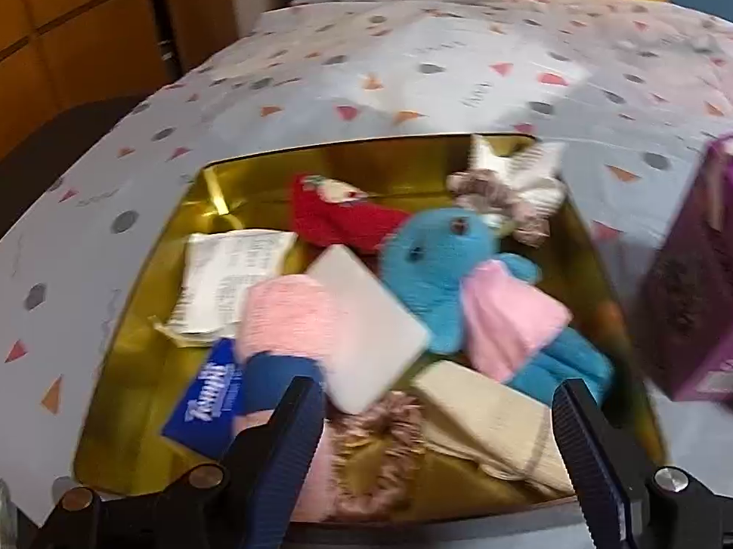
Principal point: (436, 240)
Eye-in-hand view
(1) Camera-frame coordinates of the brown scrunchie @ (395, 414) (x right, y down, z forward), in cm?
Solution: -2.0, 7.4, 21.6
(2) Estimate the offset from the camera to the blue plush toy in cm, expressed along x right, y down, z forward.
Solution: 2.1, 1.9, 24.0
